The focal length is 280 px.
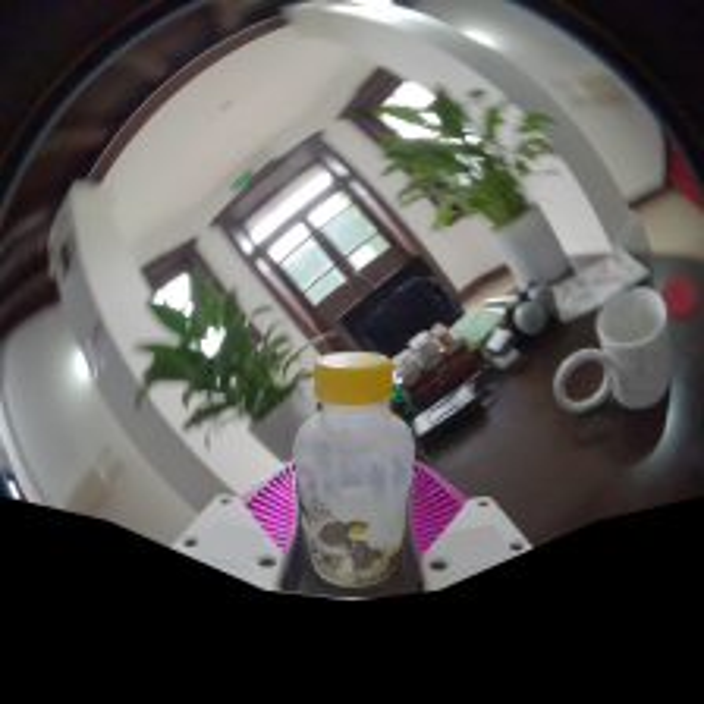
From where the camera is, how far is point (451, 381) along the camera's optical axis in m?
0.45

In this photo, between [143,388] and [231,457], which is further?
[231,457]

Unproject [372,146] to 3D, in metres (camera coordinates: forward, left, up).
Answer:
(2.942, -0.262, 2.767)

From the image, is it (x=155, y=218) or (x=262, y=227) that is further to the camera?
(x=262, y=227)

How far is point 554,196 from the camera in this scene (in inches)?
33.81

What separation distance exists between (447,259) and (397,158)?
123.18 inches

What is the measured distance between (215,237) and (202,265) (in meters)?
0.45

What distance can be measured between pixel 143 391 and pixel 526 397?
2.436ft

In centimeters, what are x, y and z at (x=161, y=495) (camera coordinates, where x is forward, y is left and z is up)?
(221.1, 218.7, -164.9)

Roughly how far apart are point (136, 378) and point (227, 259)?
9.532 ft

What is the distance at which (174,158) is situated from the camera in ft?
6.11

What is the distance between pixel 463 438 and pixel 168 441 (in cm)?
129.4

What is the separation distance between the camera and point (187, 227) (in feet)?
10.66

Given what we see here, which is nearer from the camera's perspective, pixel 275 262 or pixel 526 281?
pixel 526 281

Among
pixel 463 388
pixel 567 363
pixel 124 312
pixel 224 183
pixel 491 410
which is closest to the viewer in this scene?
pixel 567 363

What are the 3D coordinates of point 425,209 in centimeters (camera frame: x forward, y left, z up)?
(314.5, -94.5, 184.2)

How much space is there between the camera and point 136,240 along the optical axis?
244.9cm

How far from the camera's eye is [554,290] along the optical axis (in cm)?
43.4

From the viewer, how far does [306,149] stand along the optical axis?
2984 mm

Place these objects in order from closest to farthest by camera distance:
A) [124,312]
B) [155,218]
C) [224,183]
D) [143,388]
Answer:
[143,388]
[124,312]
[155,218]
[224,183]

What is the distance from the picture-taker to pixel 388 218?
326.7cm

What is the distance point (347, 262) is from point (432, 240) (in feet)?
3.94

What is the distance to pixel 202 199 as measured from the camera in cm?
302.9
